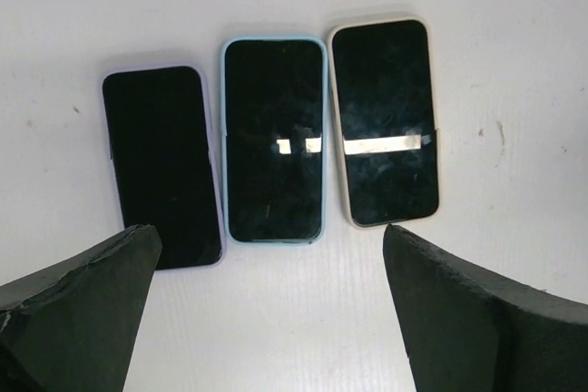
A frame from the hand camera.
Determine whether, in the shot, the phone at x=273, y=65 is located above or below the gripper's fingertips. In the shot, the phone at x=273, y=65 is above the gripper's fingertips.
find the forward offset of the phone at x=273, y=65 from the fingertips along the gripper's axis 15.9 centimetres along the approach axis.
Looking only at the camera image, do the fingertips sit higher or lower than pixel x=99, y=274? In the camera image, the fingertips appear higher than pixel x=99, y=274.
